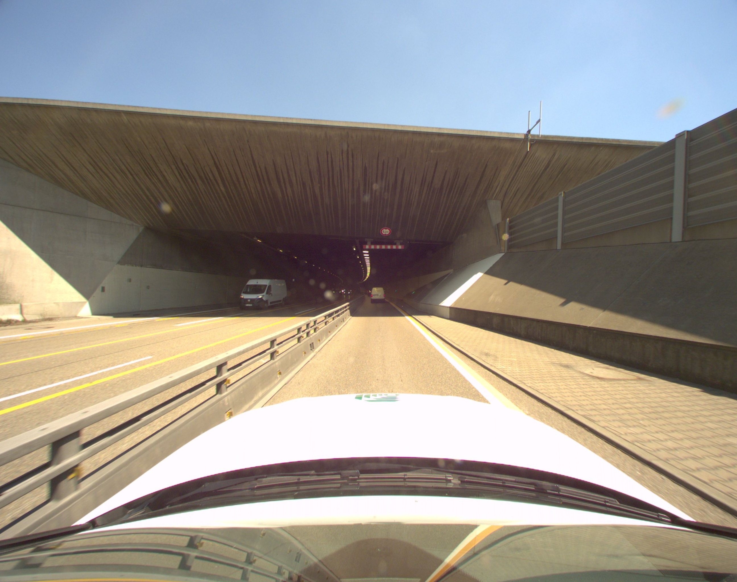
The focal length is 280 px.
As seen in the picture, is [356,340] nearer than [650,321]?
No

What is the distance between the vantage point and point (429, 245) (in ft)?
70.0

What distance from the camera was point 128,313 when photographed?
705 inches

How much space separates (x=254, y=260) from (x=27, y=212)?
2171 centimetres

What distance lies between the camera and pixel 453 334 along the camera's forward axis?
9.28m

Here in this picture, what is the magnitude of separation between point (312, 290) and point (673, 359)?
7447 cm

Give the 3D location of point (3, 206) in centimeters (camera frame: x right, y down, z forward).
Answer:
(-1917, -424, 1427)

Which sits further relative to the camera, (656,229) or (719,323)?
(656,229)

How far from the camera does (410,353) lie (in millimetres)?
6781

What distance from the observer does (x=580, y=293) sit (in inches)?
305

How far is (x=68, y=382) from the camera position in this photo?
4.76 meters

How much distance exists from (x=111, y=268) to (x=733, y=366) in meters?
24.8

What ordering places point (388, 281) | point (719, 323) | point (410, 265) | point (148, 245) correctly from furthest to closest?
point (388, 281), point (410, 265), point (148, 245), point (719, 323)

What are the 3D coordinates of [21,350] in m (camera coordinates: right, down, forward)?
(-9.60, 1.65, 7.52)

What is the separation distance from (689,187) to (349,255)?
79.7 feet

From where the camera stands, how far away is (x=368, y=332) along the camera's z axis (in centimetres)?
1012

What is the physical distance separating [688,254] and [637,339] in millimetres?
2511

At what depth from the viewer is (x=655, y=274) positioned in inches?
252

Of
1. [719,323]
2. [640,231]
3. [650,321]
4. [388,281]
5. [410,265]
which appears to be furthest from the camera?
[388,281]

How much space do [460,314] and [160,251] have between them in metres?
21.5

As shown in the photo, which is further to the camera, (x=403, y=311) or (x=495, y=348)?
(x=403, y=311)

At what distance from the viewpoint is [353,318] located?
49.3 feet

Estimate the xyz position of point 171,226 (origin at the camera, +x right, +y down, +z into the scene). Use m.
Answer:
(-13.70, -4.17, 18.70)
